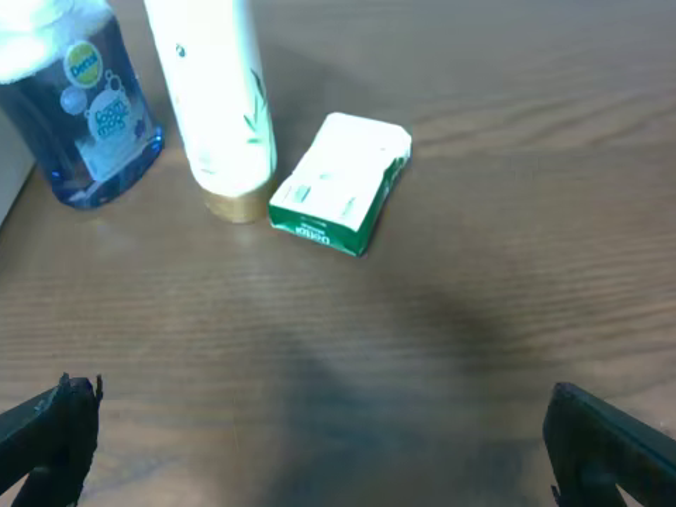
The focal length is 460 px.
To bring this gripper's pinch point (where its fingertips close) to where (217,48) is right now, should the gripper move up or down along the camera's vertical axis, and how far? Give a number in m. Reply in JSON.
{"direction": "up", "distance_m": 0.122}

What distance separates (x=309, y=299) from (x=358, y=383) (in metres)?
0.05

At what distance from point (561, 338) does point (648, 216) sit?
0.10m

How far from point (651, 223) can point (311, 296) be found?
0.20 meters

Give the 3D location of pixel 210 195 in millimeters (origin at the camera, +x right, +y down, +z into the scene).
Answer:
(-73, -33, 257)

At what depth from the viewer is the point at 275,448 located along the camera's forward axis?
19.6 centimetres

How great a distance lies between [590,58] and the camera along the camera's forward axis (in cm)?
36.9

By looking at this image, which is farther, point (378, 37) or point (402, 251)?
point (378, 37)

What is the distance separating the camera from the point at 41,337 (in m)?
0.23

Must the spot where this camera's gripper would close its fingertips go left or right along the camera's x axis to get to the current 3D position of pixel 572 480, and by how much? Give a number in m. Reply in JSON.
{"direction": "right", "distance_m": 0.049}

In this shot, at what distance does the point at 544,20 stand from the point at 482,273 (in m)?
0.28

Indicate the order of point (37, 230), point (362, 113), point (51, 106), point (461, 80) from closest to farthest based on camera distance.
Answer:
point (51, 106) → point (37, 230) → point (362, 113) → point (461, 80)

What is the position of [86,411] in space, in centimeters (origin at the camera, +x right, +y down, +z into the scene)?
(-5.1, 3.2, 9.0)

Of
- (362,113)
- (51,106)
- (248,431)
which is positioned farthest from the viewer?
(362,113)

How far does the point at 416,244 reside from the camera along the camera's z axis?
0.856ft

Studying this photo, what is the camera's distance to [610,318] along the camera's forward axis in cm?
23.2

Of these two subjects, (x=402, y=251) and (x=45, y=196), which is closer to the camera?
(x=402, y=251)

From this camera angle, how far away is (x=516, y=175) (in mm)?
292

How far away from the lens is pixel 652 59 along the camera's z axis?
366 mm

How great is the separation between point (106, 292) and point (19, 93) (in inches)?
4.25

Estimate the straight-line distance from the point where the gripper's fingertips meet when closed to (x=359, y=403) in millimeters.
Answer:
119

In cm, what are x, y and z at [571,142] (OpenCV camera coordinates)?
(15.5, -7.4, 30.9)

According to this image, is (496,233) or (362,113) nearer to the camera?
(496,233)

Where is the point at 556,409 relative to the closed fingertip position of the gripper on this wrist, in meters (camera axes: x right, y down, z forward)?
(0.048, -0.003, -0.001)

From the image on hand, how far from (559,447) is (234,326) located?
0.17 m

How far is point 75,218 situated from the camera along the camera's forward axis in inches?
10.81

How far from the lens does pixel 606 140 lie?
0.31 m
